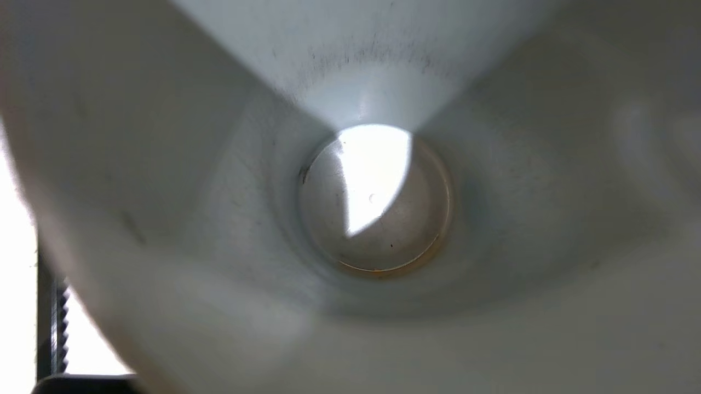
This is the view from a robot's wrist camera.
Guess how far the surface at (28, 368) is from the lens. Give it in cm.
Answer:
19.1cm.
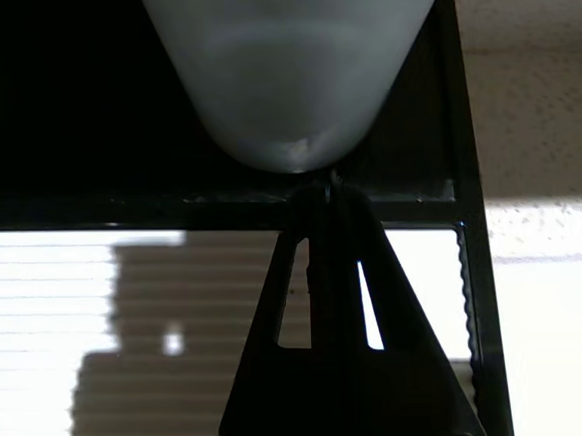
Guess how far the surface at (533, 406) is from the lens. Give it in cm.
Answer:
31.4cm.
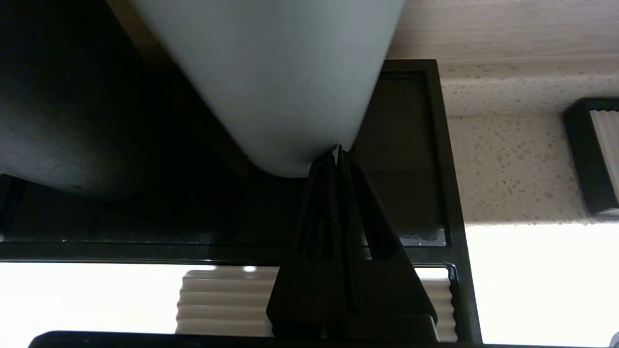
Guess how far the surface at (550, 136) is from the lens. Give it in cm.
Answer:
23.7cm.
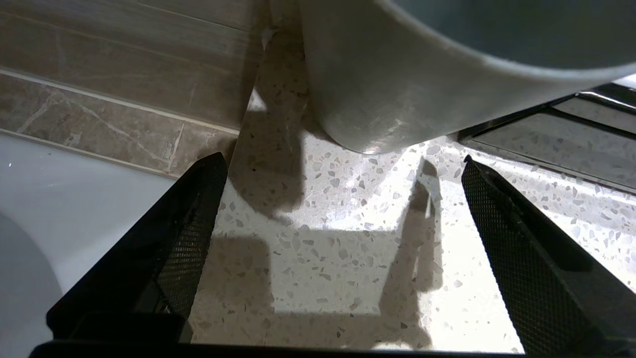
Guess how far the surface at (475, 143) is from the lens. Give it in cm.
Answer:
14.7cm.
